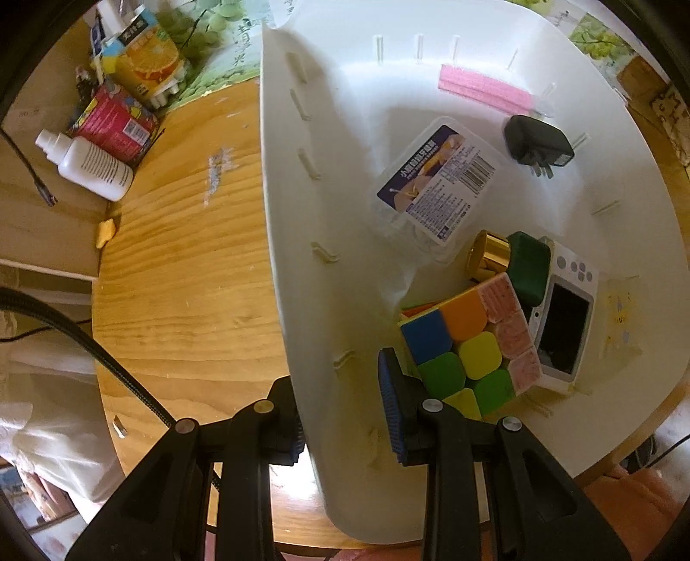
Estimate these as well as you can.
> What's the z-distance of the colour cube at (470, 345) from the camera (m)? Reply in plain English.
Approximately 0.099m.
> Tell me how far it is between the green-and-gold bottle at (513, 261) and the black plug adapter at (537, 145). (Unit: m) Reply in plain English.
They're about 0.106m apart.
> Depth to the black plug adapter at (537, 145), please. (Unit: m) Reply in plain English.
Somewhere near 0.134m.
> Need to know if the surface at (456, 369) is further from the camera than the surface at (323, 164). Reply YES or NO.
NO
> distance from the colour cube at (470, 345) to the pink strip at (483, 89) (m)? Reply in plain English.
That's roughly 0.199m.
